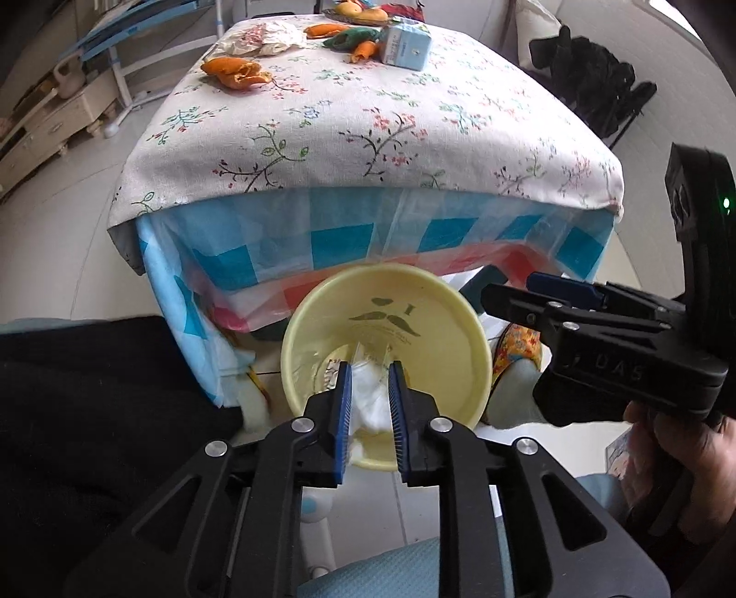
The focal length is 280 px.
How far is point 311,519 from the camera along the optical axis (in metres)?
0.35

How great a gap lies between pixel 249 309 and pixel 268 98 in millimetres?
230

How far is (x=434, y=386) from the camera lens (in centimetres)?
41.3

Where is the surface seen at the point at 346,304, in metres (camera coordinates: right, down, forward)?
(-0.025, 0.007, 0.360)

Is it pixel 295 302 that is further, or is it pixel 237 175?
pixel 295 302

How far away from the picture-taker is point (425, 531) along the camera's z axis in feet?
1.27

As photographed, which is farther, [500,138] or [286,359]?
[286,359]

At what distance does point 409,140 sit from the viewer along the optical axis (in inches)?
6.27

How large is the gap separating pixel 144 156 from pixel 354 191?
0.503 feet

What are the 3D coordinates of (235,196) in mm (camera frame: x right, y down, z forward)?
(-88, -69, 168)

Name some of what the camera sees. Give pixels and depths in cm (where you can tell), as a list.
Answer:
- orange peel (234,74): 14.4 cm
- crumpled white paper tissue (370,395)
- light-blue carton (405,44)
- floral-clothed table (368,120): 15.0 cm
- crumpled wrapper (261,39)

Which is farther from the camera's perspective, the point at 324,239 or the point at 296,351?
the point at 296,351

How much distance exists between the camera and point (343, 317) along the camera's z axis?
0.40 m

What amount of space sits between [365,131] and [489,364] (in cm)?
24.8

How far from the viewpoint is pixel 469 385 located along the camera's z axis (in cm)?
30.2

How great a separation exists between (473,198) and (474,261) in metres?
0.18

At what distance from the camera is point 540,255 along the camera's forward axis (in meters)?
0.35

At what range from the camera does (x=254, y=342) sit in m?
0.51
